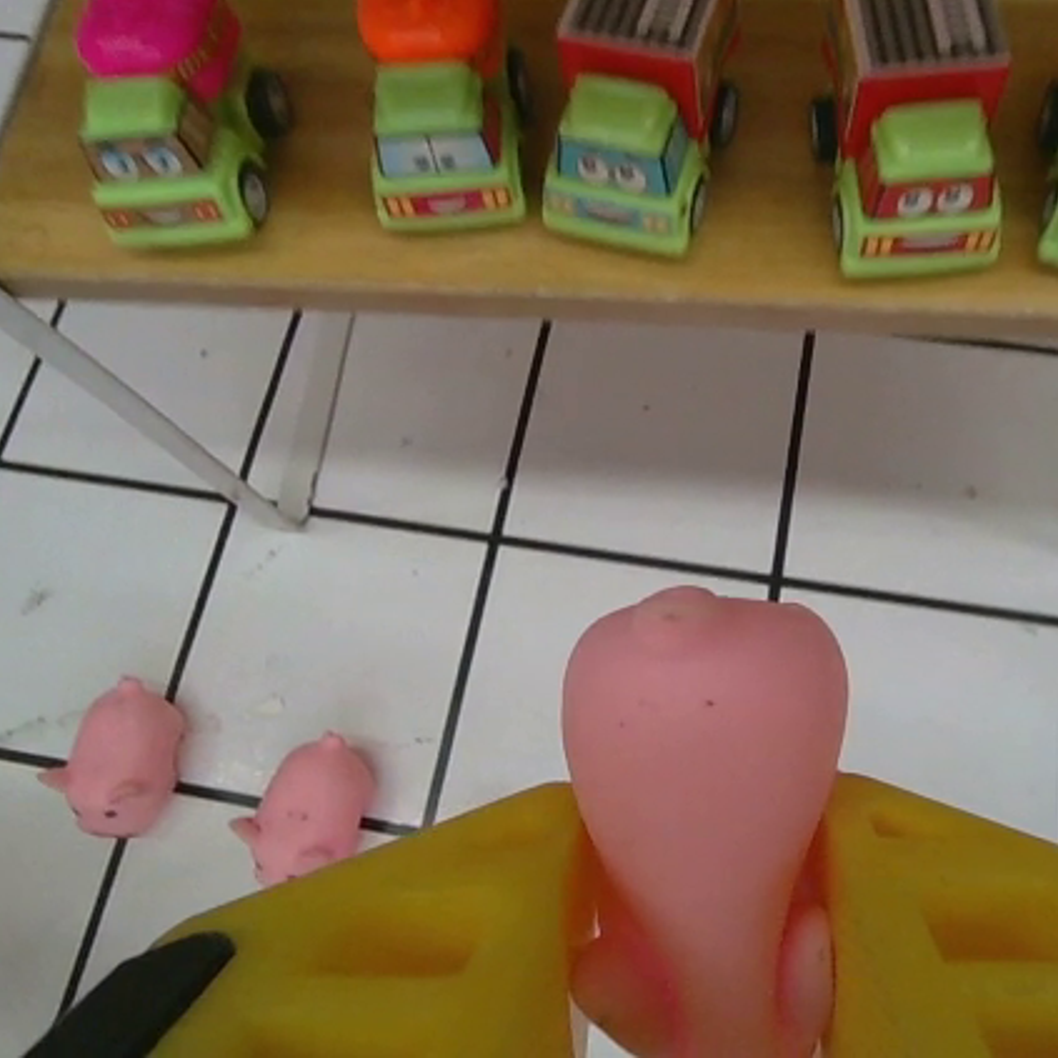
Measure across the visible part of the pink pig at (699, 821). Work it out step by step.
Actual size ≈ 2.0 cm
Endpoints: (584, 821), (819, 821)
Size in pixels = 819 − 584 = 235 px
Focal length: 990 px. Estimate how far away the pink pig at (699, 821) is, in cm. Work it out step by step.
Depth = focal length × actual size ÷ size in pixels = 990 × 2.0 ÷ 235 = 8.4 cm
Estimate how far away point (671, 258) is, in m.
0.20
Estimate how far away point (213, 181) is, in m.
0.19
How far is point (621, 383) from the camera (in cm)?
36.9
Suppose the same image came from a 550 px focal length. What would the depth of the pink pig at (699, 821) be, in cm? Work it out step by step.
Depth = focal length × actual size ÷ size in pixels = 550 × 2.0 ÷ 235 = 4.7 cm
